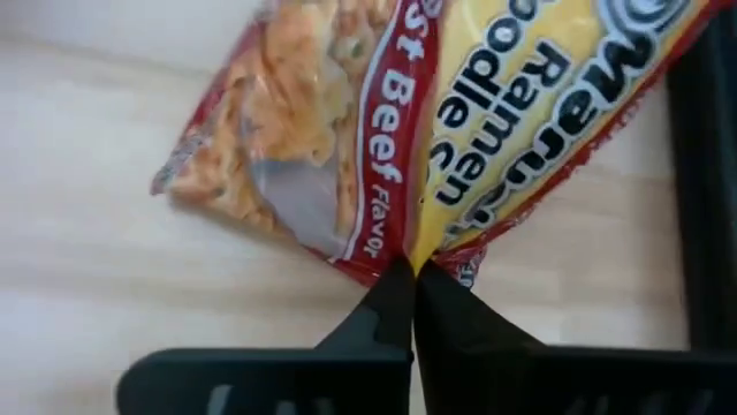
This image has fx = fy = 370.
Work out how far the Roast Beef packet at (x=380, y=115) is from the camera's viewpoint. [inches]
roughly 3.3 in
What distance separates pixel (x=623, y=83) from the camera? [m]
roughly 0.073 m
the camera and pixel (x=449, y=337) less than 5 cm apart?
nope
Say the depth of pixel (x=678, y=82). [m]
roughly 0.165 m
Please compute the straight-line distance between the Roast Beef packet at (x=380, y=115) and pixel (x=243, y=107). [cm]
roughly 4.6 cm
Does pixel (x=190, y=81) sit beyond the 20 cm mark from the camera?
nope
